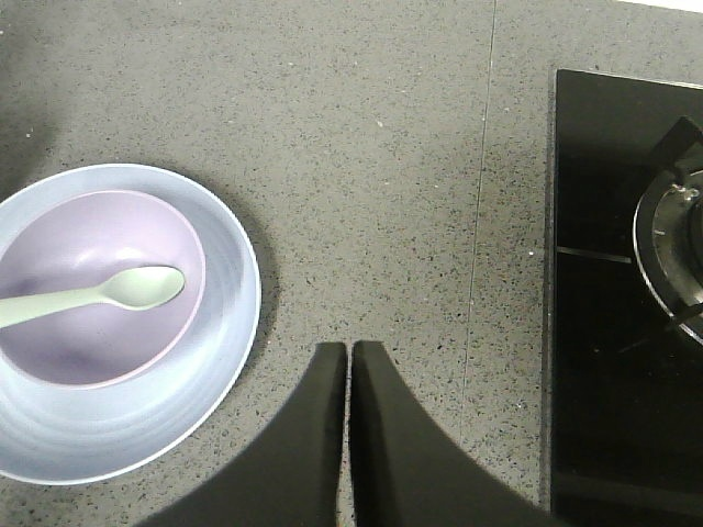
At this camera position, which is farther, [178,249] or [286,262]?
[286,262]

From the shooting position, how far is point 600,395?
37.3cm

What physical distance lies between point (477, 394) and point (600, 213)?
182 millimetres

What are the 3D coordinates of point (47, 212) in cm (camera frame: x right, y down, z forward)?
(-21.0, -2.3, 37.5)

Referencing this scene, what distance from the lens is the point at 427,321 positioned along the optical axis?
398 millimetres

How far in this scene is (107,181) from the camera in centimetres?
41.5

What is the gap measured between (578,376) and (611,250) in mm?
106

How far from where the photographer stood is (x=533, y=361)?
0.388m

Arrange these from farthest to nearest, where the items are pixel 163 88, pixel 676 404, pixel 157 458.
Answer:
pixel 163 88, pixel 676 404, pixel 157 458

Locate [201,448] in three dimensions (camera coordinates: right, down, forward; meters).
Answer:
(-0.099, 0.130, 0.352)

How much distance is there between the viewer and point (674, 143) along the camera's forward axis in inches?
16.89

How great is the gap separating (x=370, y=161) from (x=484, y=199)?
99 mm

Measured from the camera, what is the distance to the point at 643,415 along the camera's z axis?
36.8cm

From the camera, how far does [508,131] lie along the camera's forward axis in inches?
18.86

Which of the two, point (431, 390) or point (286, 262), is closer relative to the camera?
point (431, 390)

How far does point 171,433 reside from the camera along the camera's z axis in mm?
339

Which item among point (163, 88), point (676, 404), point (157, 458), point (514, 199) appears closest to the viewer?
point (157, 458)

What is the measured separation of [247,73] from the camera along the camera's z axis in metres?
0.498

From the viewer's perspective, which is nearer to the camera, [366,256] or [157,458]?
[157,458]

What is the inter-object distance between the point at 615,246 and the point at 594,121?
0.123 meters

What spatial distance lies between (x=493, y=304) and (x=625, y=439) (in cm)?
12.0

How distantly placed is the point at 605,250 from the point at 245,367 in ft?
0.932

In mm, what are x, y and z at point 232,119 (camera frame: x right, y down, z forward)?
(-107, -111, 474)
